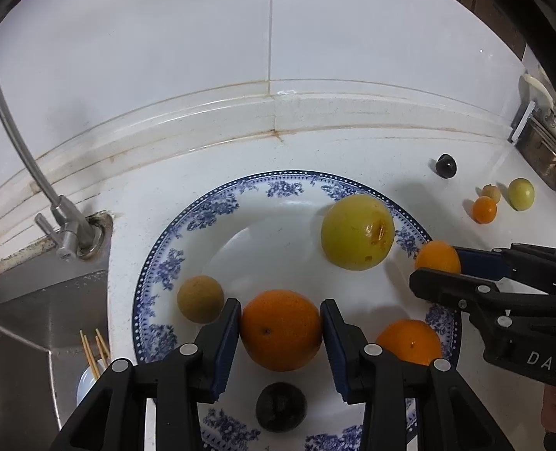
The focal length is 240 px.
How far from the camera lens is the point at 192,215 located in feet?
0.552

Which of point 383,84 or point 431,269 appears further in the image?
point 383,84

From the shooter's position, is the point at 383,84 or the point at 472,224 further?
the point at 383,84

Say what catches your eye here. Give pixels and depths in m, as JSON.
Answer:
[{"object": "orange", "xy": [281, 330], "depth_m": 0.093}, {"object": "plate", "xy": [159, 261], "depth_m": 0.144}]

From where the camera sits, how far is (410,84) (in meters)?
0.261

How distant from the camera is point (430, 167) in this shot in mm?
246

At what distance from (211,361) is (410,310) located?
129mm

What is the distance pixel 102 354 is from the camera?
0.119 meters

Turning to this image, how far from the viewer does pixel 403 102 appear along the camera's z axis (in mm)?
271

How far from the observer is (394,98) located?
271mm

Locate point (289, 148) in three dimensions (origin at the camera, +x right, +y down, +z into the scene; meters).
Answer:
(0.012, -0.082, 0.245)

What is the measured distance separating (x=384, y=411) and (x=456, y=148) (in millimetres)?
408

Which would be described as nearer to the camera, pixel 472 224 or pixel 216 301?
pixel 216 301

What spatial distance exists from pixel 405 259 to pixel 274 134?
0.632 ft

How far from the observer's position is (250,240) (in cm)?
16.6

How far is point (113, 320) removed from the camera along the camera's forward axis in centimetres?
12.7

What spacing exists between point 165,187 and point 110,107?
0.365ft

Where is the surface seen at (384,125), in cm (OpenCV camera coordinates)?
(15.0, -14.5, 29.4)
